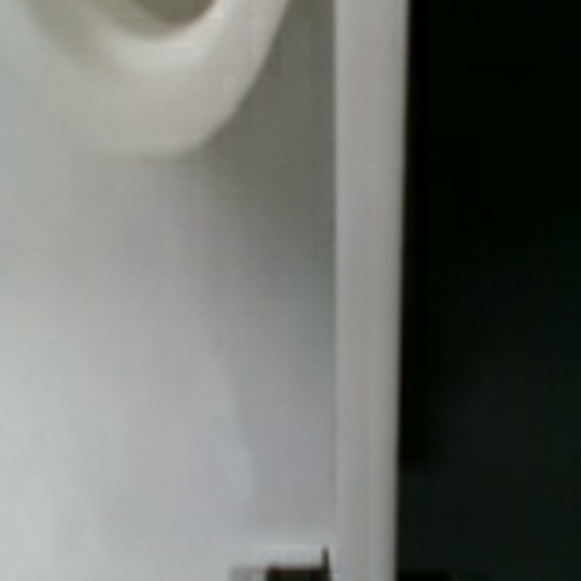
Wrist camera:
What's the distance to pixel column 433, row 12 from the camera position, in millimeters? About 80 mm
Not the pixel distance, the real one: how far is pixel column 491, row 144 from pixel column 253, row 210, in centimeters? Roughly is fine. About 4 cm
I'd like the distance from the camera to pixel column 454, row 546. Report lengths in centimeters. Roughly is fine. About 10 cm
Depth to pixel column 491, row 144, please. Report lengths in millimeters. About 83 mm
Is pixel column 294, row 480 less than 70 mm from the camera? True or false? False
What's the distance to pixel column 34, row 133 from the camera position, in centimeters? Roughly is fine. About 10 cm
